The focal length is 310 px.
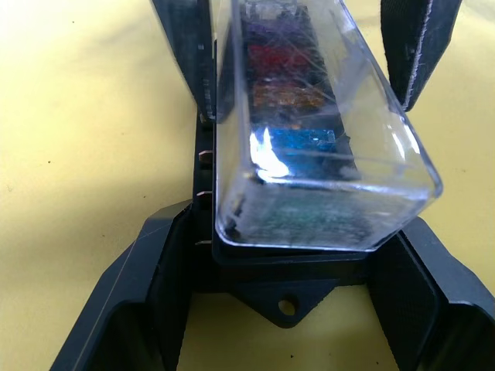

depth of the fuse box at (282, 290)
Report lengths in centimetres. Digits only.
7.6

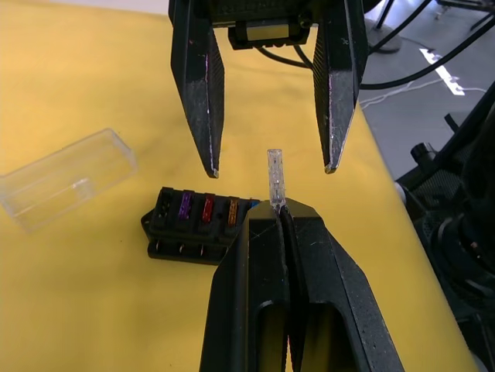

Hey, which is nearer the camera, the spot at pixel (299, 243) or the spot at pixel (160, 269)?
spot at pixel (299, 243)

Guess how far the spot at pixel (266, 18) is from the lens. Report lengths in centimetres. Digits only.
12.2

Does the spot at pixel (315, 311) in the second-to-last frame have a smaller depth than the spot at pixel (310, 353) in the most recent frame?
nope

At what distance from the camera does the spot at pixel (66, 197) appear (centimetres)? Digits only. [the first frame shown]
10.5

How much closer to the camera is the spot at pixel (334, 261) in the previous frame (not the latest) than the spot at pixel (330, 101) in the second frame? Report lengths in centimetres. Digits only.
2.7

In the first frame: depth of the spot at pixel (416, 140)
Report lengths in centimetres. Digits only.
6.2

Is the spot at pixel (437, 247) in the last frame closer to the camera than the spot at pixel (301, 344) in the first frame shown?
nope

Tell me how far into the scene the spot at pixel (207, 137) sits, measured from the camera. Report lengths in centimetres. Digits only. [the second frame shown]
10.0

